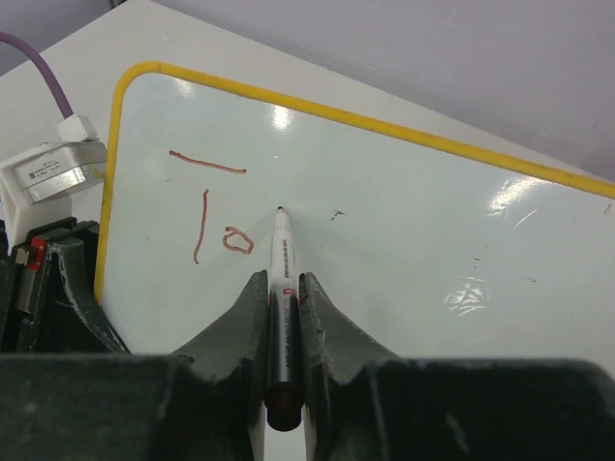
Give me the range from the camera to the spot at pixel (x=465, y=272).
202 millimetres
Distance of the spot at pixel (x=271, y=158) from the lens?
212 millimetres
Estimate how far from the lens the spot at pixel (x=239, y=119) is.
212 millimetres
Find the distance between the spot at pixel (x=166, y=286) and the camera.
253 millimetres
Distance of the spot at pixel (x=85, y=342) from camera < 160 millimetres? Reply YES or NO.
NO
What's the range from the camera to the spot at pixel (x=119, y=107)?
231 millimetres
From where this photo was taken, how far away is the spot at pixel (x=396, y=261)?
209 millimetres
